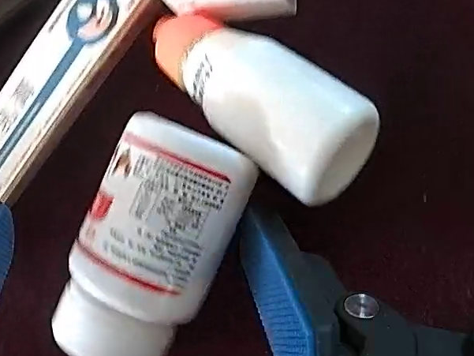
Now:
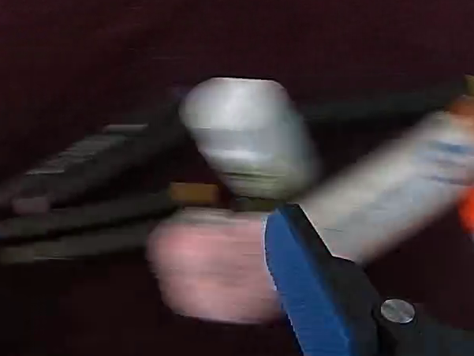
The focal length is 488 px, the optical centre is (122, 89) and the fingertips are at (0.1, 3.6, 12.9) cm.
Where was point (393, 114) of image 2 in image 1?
out of view
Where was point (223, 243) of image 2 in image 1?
out of view
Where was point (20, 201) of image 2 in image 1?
out of view
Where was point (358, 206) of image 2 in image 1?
[9, 121]
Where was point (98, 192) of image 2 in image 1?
out of view
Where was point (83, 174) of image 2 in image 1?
out of view
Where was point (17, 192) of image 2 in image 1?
out of view
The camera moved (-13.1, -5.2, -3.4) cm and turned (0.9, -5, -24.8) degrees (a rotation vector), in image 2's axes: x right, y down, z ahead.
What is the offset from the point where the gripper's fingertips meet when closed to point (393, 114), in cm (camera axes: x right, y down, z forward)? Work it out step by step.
In image 1: out of view, so can't triangulate
Depth ≈ 21.7 cm
Right of the camera ≈ 13.6 cm
Down from the camera ≈ 1.3 cm
From the fingertips = (right, down, depth) - fingertips = (13.6, 1.3, 21.7) - (0.1, 3.6, 12.9) = (13.5, -2.3, 8.8) cm
Between the fingers? no
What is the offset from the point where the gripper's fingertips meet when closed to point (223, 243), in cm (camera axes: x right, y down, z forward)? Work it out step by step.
In image 1: out of view, so can't triangulate
Depth ≈ 19.1 cm
Right of the camera ≈ 4.2 cm
Down from the camera ≈ 6.4 cm
From the fingertips = (right, down, depth) - fingertips = (4.2, 6.4, 19.1) - (0.1, 3.6, 12.9) = (4.1, 2.8, 6.2) cm
Between the fingers? no
